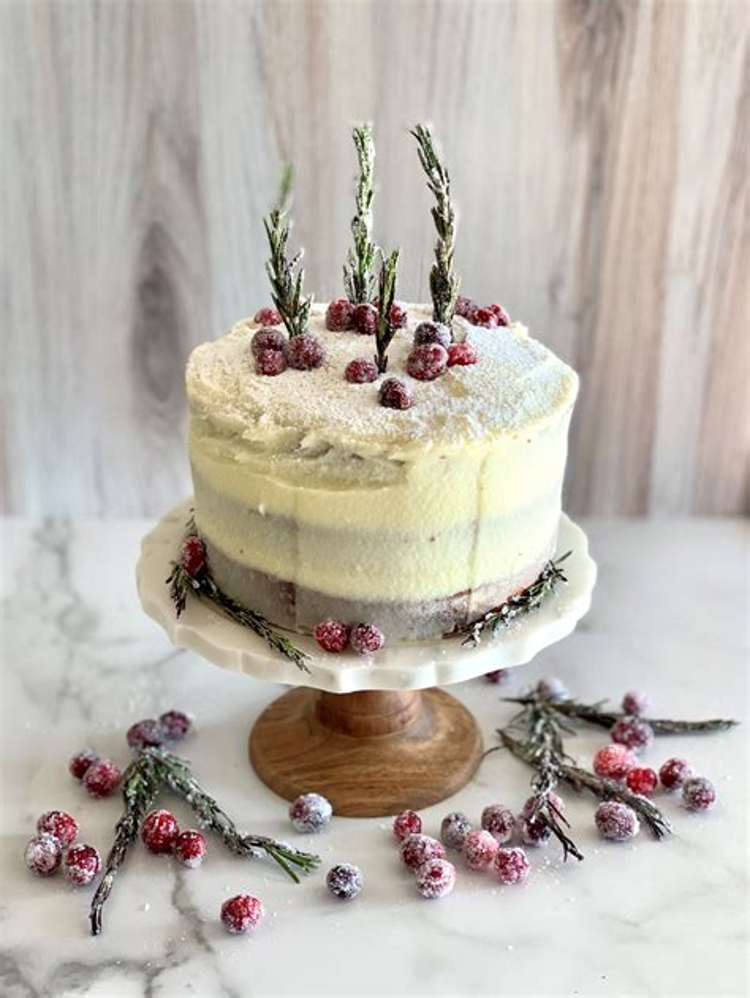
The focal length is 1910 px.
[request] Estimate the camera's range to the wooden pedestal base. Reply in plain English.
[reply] 92.6 cm.
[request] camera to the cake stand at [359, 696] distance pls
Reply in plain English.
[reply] About 92.1 cm.
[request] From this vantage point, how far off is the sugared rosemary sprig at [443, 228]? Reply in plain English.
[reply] Estimated at 85.4 cm.
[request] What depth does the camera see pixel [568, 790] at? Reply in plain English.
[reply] About 91.7 cm.
